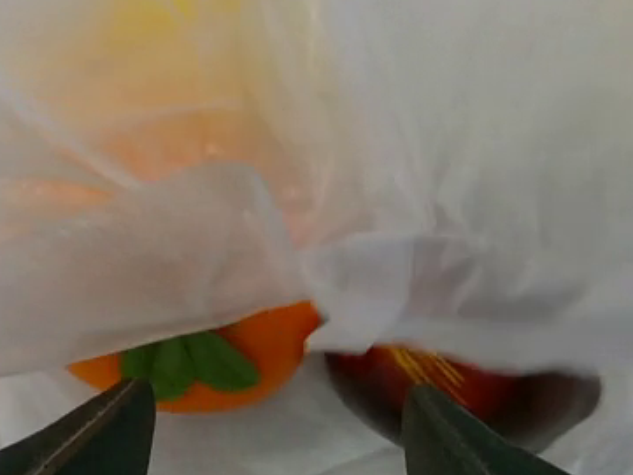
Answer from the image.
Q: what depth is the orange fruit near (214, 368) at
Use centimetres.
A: It's about 18.9cm away.
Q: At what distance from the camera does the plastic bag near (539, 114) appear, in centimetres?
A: It's roughly 26.9cm from the lens.
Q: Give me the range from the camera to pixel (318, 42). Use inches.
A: I'd estimate 9.7in.
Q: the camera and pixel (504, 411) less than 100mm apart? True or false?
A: false
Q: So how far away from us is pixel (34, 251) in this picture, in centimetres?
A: I'd estimate 21.2cm.
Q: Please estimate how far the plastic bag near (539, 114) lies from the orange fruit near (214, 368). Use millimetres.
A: I get 161mm.
